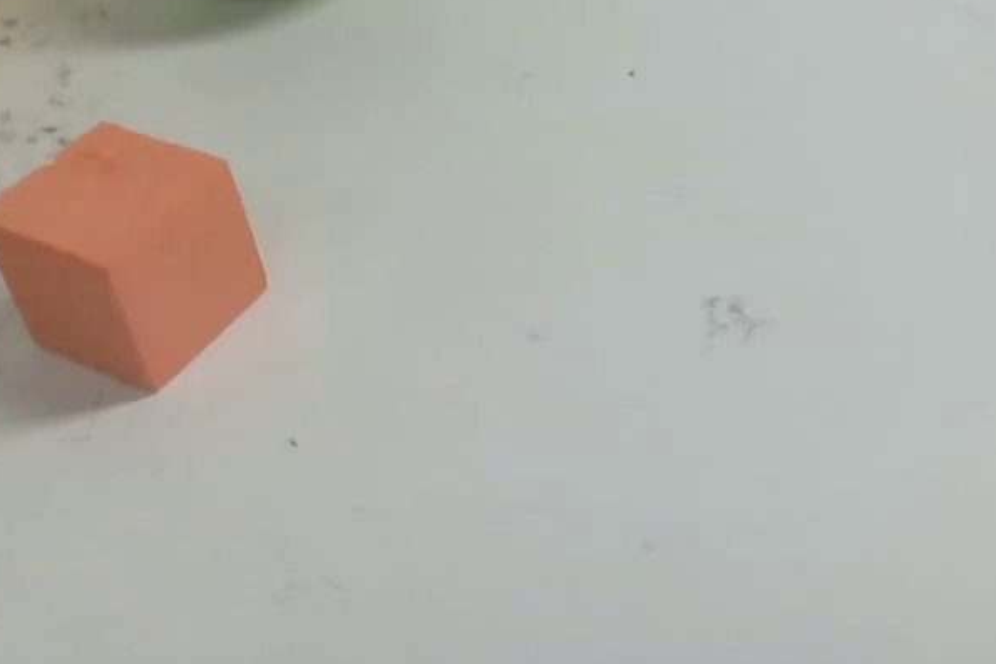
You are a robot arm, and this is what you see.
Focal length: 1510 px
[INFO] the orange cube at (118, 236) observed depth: 29cm
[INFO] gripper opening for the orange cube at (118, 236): 5cm
